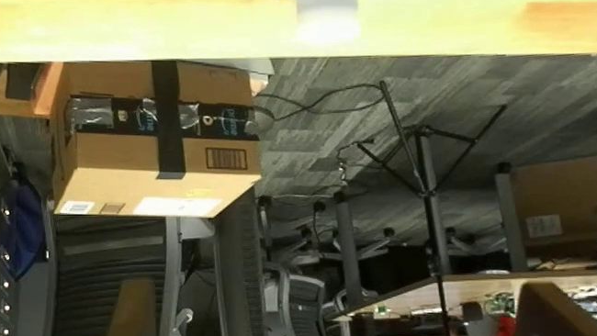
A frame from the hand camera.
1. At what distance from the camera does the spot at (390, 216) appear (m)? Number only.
4.33
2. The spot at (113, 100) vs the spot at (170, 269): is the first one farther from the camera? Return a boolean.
False
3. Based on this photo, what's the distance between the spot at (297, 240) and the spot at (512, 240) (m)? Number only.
1.43
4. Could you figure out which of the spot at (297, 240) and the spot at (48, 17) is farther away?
spot at (297, 240)
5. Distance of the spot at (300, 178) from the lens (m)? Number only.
3.60
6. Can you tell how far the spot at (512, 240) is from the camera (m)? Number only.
3.74
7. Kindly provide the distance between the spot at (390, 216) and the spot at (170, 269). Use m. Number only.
2.46
